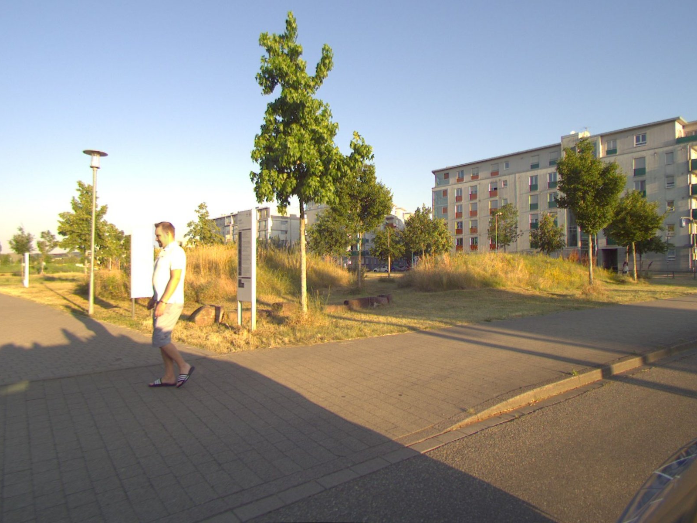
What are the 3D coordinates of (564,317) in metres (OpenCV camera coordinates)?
(4.92, 1.23, 10.25)

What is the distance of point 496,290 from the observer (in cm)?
1625

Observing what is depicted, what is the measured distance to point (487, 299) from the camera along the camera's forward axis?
47.9 feet

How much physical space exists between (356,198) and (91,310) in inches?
478

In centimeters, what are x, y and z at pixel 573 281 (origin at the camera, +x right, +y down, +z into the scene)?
(1131, 98, 2256)

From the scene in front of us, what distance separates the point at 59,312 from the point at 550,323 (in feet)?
38.8

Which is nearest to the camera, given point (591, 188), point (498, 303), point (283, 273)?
point (498, 303)

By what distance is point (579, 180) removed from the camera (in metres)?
17.1

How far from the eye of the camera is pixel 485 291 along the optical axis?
16.1 meters

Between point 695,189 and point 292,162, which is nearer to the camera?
point 292,162

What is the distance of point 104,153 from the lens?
11456 millimetres

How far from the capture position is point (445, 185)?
79.1 meters

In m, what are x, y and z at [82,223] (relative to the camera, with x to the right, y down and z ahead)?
(-17.11, -2.35, 26.74)

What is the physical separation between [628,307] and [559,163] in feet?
20.1

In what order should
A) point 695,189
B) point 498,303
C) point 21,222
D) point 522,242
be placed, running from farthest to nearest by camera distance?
point 522,242 > point 695,189 > point 21,222 > point 498,303

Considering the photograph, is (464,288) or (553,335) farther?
(464,288)

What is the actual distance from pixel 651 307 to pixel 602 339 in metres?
6.60

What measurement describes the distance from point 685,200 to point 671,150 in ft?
20.2

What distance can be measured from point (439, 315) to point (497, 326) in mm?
1471

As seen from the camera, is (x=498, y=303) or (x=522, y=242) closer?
(x=498, y=303)

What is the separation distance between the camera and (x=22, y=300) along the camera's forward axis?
14399 millimetres

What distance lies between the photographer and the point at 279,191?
9.07 m

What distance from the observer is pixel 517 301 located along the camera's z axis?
14.0 meters
